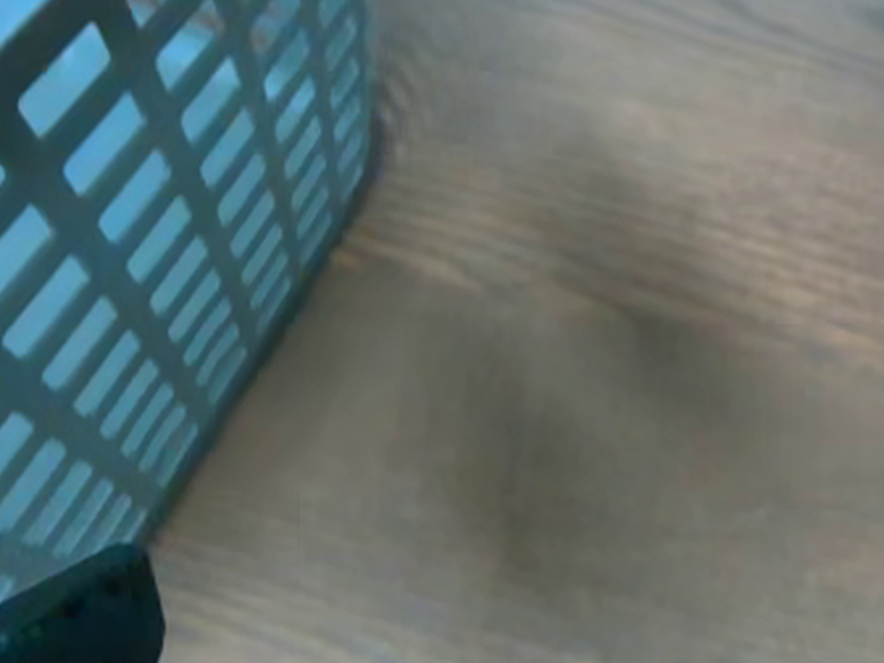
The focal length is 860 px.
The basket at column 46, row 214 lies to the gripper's left.
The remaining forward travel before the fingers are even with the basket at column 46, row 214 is 11.0 cm.
